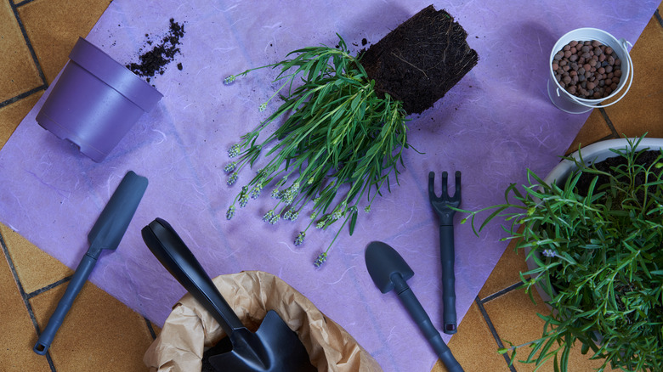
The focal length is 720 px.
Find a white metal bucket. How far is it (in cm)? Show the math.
Location: (586, 104)
Opposite edges: (557, 107), (620, 39)
Size in the image = sqrt((620 - 557)**2 + (107 - 39)**2) = 93 px
Physical size ~ 10.7 cm
Depth = focal length * physical size / size in the image = 720 * 10.7 / 93 = 82.8 cm
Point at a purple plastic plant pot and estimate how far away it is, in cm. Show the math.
Location: (95, 101)
Opposite edges: (58, 137), (128, 70)
Size in the image = sqrt((128 - 58)**2 + (137 - 70)**2) = 97 px
Physical size ~ 10.8 cm
Depth = focal length * physical size / size in the image = 720 * 10.8 / 97 = 80.2 cm
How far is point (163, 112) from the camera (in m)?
0.865
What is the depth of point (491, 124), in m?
0.863
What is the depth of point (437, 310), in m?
0.849
